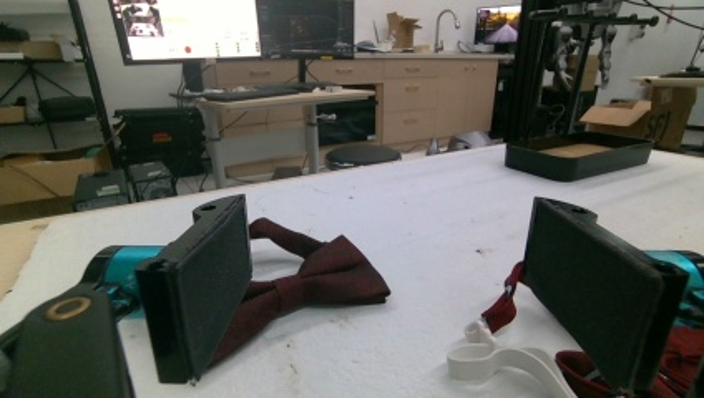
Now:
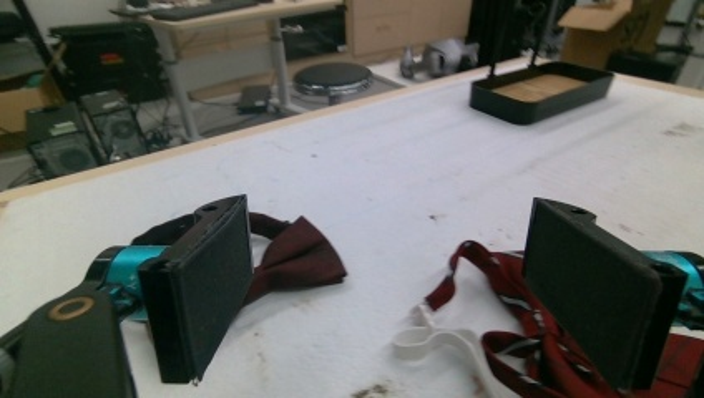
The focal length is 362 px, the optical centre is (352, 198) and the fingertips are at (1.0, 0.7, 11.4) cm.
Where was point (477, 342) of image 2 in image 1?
[551, 361]
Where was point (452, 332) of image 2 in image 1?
[519, 349]
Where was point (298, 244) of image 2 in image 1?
[336, 260]
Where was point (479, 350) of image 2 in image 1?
[555, 370]
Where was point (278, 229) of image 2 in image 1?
[314, 247]
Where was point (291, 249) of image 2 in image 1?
[328, 263]
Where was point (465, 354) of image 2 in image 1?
[538, 377]
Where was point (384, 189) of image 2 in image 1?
[424, 226]
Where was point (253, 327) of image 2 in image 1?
[284, 339]
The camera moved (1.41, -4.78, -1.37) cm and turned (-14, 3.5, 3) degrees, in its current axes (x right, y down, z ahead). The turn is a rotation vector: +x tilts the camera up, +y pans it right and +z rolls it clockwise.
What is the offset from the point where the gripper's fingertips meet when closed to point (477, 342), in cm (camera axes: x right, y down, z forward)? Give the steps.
Same point in image 1: (551, 361)
Lens distortion: small
With the camera's turn undone = (551, 361) rotated by (14, -3.5, -3) degrees = (516, 251)
Parallax in y = 251 - 342 = -91 px
Pixels from centre = 251 - 198 = 53 px
Depth = (focal length * move down - pixels from centre * move ahead) / parallax = (362 * (-4.78) - 53 * (-1.37)) / (-91) = (-1730.36 - (-72.61)) / (-91) = -1657.75 / (-91) = 18.2 cm
Right of the camera = (x - centre x) * depth / focal length = (477 - 352) * 18.2 / 362 = 6.3 cm
Down from the camera = (y - centre y) * depth / focal length = (342 - 198) * 18.2 / 362 = 7.2 cm
Offset = (right, down, depth) - fingertips = (6.3, 7.2, 18.2) - (1.0, 0.7, 11.4) = (5.3, 6.5, 6.8) cm
Would the fingertips close on that exact spot? no
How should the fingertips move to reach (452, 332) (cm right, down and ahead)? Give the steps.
Same point in image 1: (519, 349)
Lens distortion: small
With the camera's turn undone = (519, 349) rotated by (14, -3.5, -3) degrees = (488, 243)
Parallax in y = 243 - 332 = -89 px
Pixels from centre = 243 - 198 = 45 px
Depth = (focal length * move down - pixels from centre * move ahead) / parallax = (362 * (-4.78) - 45 * (-1.37)) / (-89) = (-1730.36 - (-61.65)) / (-89) = -1668.71 / (-89) = 18.7 cm
Right of the camera = (x - centre x) * depth / focal length = (452 - 352) * 18.7 / 362 = 5.2 cm
Down from the camera = (y - centre y) * depth / focal length = (332 - 198) * 18.7 / 362 = 6.9 cm
Offset = (right, down, depth) - fingertips = (5.2, 6.9, 18.7) - (1.0, 0.7, 11.4) = (4.2, 6.2, 7.3) cm
Would the fingertips close on that exact spot? no
